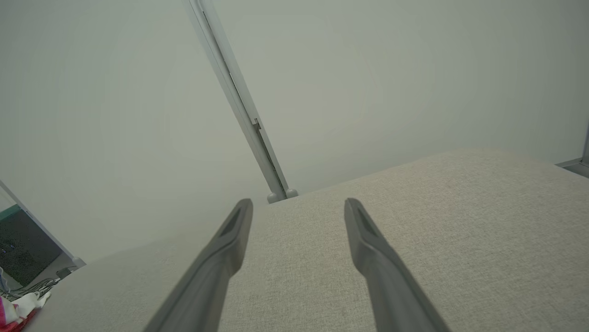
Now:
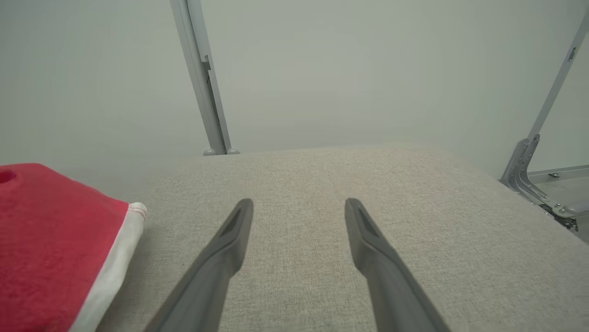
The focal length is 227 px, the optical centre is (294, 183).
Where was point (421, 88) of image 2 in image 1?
[460, 89]
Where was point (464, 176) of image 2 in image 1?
[526, 176]
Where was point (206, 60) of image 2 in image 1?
[256, 122]
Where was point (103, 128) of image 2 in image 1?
[187, 195]
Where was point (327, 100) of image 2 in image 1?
[367, 126]
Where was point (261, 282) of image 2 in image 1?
[348, 309]
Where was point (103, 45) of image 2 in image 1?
[179, 133]
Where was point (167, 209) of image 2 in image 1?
[258, 257]
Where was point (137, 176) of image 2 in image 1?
hidden
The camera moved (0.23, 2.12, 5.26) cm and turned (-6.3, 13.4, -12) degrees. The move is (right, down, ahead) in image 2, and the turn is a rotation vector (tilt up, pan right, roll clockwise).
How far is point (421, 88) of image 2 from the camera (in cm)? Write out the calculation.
Same point in image 1: (460, 89)
Lens distortion: small
Corrected for the turn = (460, 89) rotated by (6.3, -13.4, 12) degrees = (410, 102)
Shift in y = 102 - 88 = 14 px
Pixels from centre = 102 - 183 = -81 px
Depth = (focal length × move down - pixels from centre × move ahead) / shift = (227 × 2.12 - (-81) × 5.26) / 14 = (481.24 - (-426.06)) / 14 = 907.3 / 14 = 64.8 cm
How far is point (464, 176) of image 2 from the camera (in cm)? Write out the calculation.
Same point in image 1: (526, 176)
Lens distortion: too large to triangulate
Estimated depth ≈ 30.9 cm
